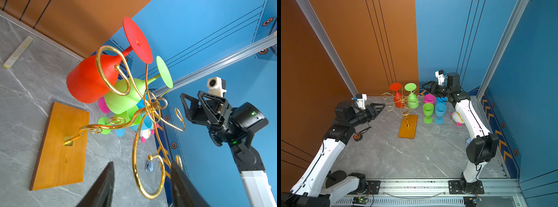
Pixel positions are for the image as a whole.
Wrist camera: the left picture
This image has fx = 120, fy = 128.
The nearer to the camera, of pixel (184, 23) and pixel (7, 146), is pixel (7, 146).
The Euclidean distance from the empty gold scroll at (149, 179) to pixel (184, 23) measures 754 millimeters.
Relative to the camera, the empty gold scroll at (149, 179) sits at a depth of 653 millimeters.
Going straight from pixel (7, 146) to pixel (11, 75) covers 173 millimeters.
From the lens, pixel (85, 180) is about 385 millimeters away.
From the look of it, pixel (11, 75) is 322 millimeters from the camera.
